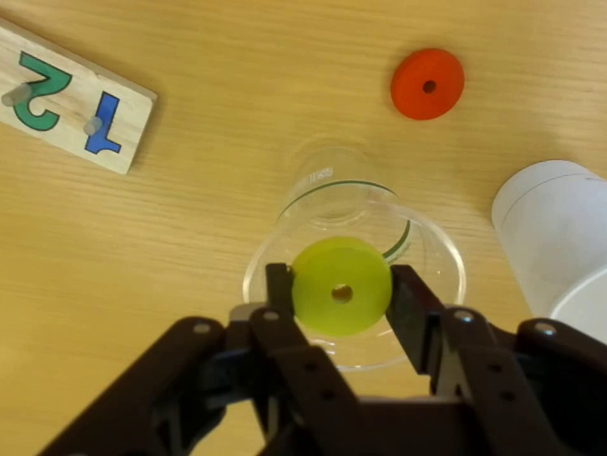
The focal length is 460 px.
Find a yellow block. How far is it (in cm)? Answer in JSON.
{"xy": [342, 263], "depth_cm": 16.4}
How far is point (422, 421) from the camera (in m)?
0.09
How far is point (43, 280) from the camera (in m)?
0.35
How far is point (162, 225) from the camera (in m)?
0.32
